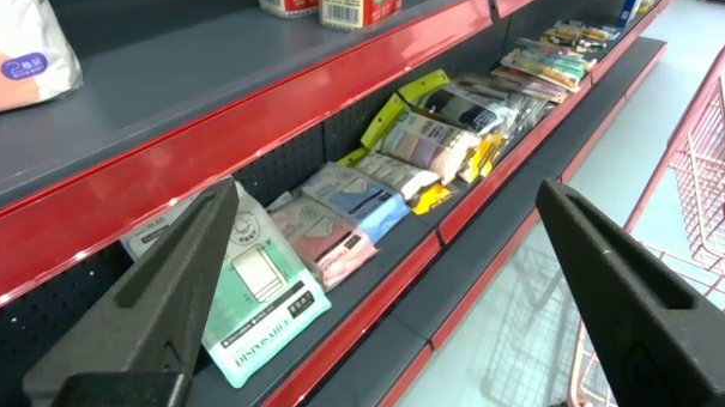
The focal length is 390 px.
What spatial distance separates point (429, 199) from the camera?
774 millimetres

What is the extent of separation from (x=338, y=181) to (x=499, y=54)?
0.796m

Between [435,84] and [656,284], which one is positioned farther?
[435,84]

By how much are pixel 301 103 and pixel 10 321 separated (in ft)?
1.617

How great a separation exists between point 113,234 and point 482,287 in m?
1.058

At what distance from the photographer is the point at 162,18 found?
377 millimetres

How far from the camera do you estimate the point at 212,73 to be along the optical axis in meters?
0.277

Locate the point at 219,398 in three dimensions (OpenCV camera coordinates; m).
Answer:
(-0.187, 0.256, 0.510)

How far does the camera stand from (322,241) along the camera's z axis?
0.666m

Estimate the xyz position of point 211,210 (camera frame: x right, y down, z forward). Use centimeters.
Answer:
(-4.6, 0.2, 11.9)

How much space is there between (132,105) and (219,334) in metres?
0.361

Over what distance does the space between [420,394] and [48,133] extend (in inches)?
39.39

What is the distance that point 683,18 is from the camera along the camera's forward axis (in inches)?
109.23

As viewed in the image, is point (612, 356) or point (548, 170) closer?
point (612, 356)

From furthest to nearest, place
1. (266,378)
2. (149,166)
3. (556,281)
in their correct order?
(556,281) → (266,378) → (149,166)

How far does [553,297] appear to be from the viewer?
1.208 metres

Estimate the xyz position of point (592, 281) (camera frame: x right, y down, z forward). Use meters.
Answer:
(0.061, 0.021, 0.105)

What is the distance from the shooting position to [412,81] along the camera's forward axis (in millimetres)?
921

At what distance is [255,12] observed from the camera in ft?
1.247

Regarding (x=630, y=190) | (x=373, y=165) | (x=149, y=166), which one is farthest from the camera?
(x=630, y=190)

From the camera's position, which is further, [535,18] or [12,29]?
[535,18]

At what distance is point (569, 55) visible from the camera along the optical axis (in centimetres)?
124.3

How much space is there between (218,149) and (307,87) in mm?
81
